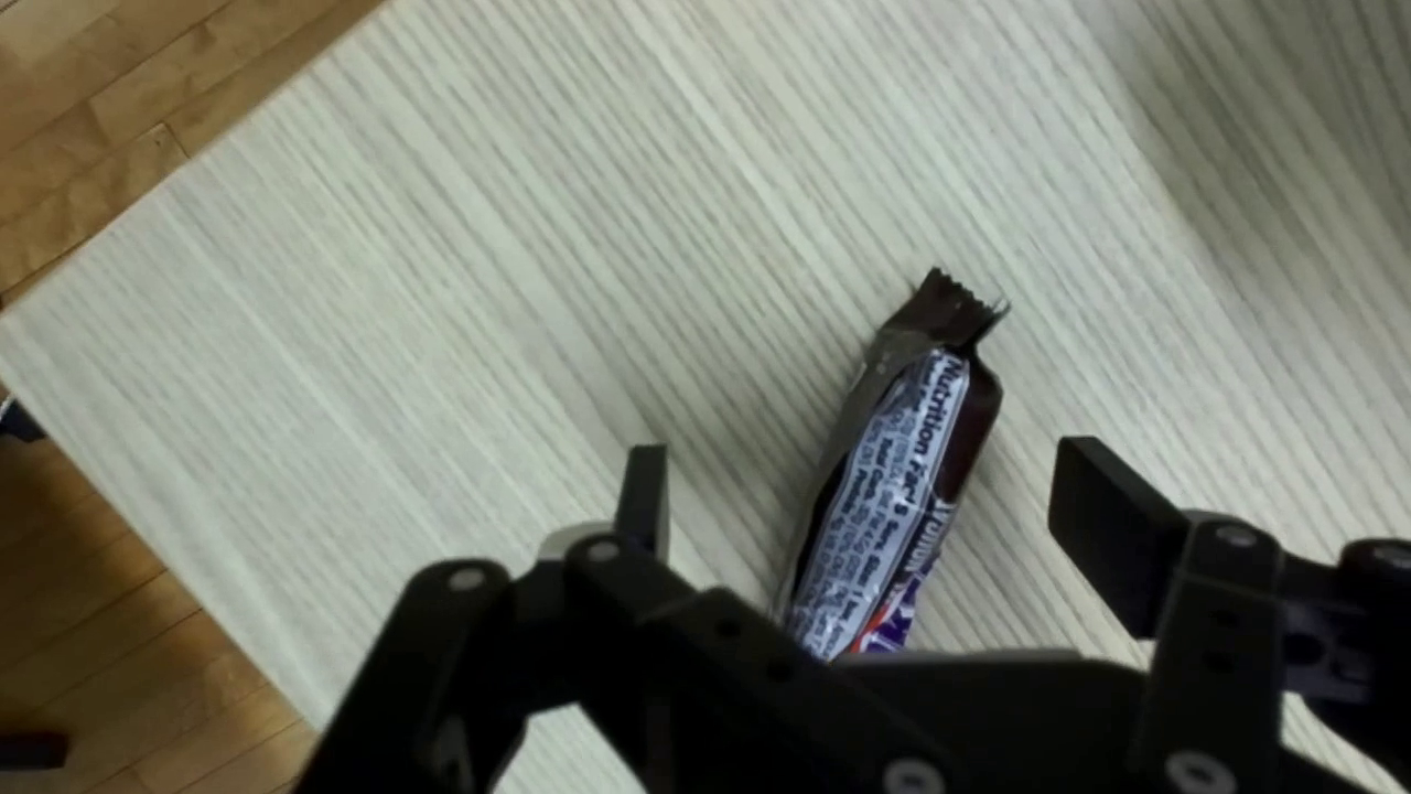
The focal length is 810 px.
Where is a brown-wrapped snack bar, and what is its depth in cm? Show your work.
Pixel: (913, 426)
Opposite edges: (828, 443), (959, 497)
Size in pixels = sqrt((959 - 828)^2 + (497 - 443)^2) = 142 px
Actual size ≈ 2.9 cm
Depth = focal length * actual size / size in pixels = 810 * 2.9 / 142 = 16.5 cm
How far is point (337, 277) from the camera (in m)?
0.18
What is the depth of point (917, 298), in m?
0.17
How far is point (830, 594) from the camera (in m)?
0.16
